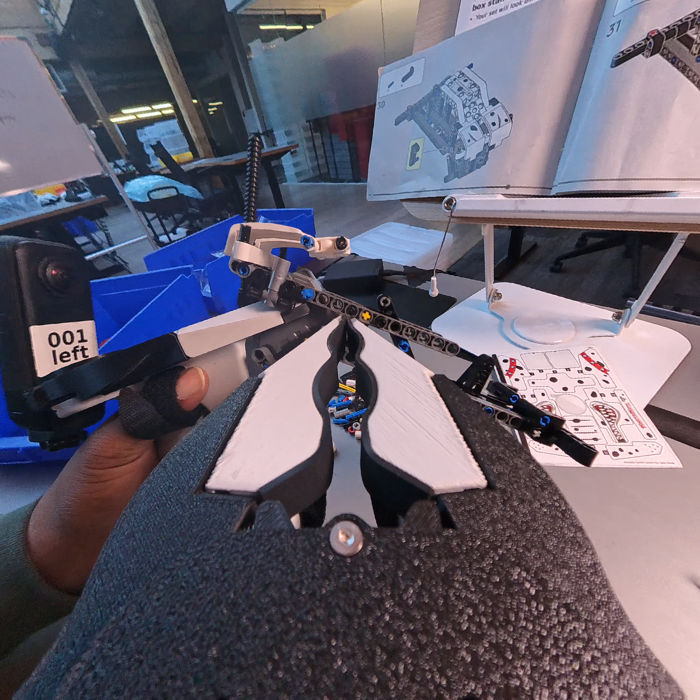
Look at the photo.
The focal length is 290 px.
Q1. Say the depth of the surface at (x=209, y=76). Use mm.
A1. 4630 mm from the camera.

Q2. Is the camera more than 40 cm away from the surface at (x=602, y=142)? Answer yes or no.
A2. No

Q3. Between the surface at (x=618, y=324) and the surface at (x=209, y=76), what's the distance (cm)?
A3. About 657.9 cm, straight-line.

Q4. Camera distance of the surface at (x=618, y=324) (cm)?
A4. Approximately 32.0 cm.

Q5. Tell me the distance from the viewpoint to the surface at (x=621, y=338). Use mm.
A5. Approximately 320 mm.

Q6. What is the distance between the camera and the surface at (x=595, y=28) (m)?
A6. 0.202 m.

